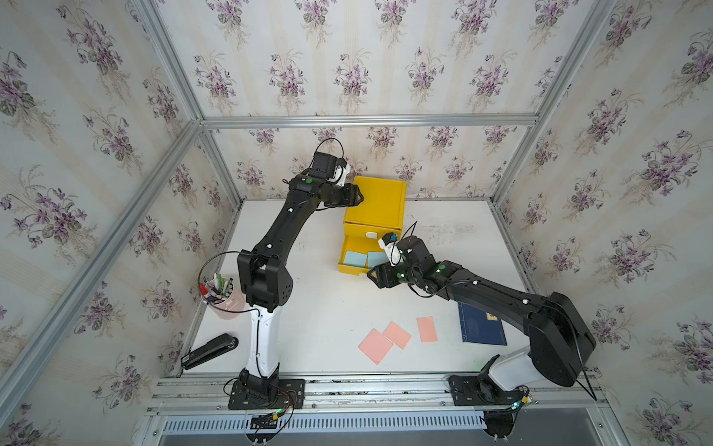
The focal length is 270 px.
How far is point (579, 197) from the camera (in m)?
0.851
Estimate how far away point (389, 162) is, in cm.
113.3
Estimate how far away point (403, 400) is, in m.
0.742
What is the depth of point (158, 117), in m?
0.785
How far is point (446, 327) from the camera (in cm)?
87.5
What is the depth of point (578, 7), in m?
0.743
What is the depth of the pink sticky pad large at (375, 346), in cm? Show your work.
True size ≈ 8.1 cm
Endpoints: (365, 355), (385, 336)
Size in pixels = √((385 − 365)² + (355 − 336)²) = 28 px
Distance = focal length × true size / size in pixels = 270 × 8.1 / 28 = 78.1 cm
